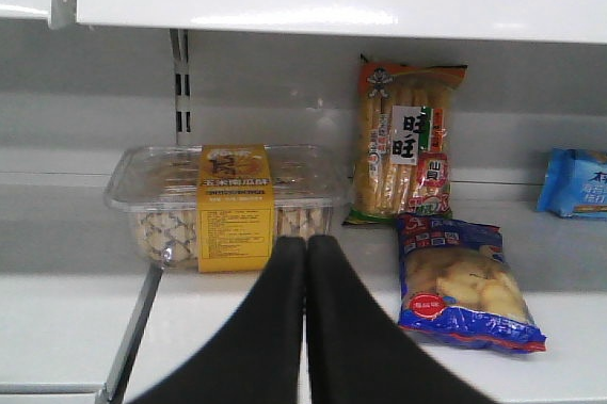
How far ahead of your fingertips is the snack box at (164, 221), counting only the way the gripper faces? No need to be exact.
The snack box at (164, 221) is 35 cm ahead.

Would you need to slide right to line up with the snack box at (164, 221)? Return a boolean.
False

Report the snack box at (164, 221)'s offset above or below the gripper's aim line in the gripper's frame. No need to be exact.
Move the gripper 18 cm down.

